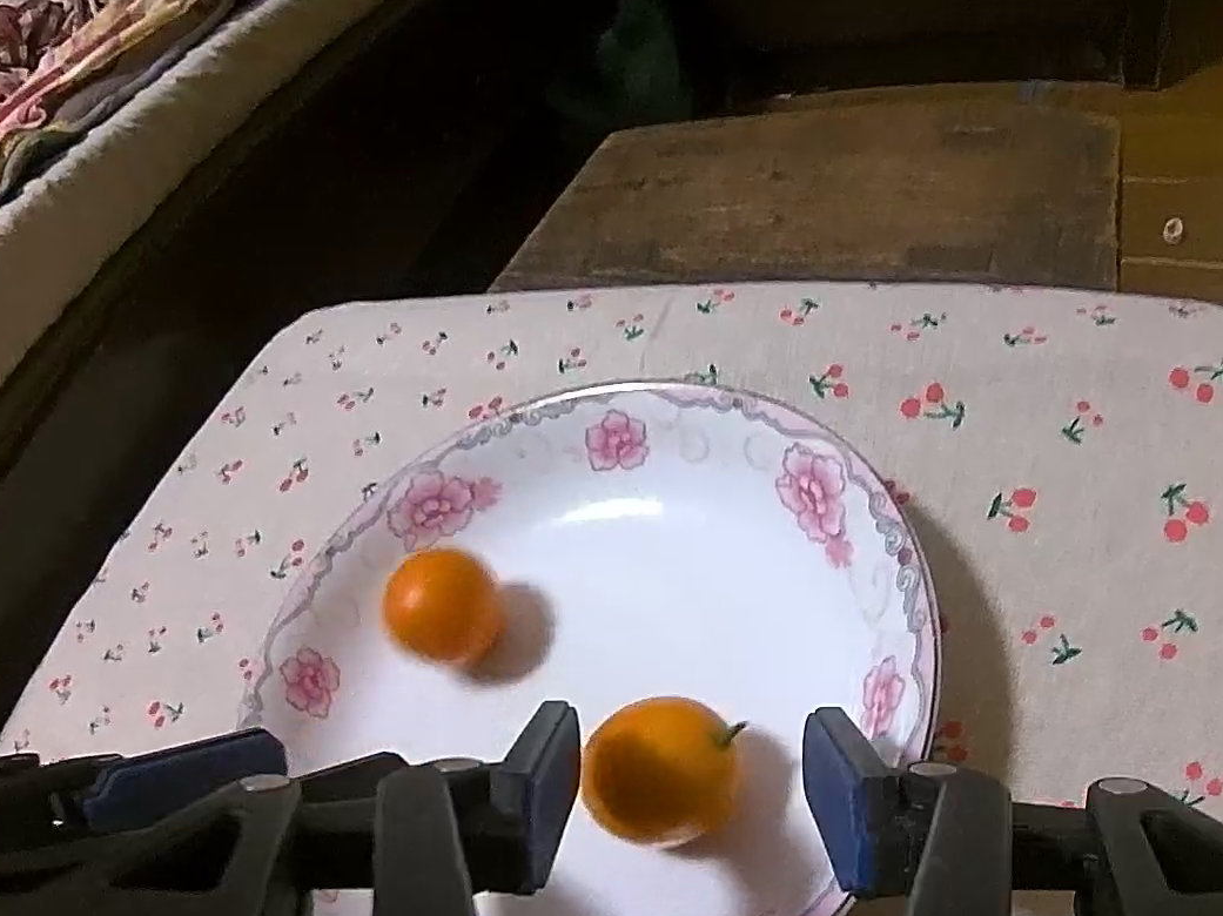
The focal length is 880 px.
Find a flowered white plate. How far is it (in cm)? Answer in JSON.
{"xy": [694, 540], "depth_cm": 24.3}
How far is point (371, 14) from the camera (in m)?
0.54
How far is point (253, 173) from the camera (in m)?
0.47
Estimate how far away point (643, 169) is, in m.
0.43
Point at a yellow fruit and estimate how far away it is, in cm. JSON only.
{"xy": [663, 763], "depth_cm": 13.5}
